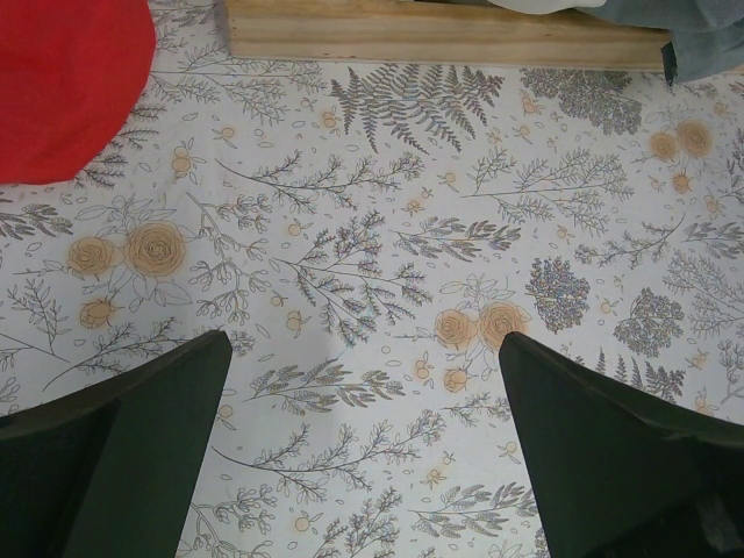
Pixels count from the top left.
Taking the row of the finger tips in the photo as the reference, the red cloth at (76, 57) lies above it.
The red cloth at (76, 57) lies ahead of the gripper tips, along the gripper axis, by 224 millimetres.
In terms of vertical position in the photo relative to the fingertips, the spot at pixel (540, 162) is further up.
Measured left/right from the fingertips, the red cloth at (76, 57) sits 194 millimetres left.
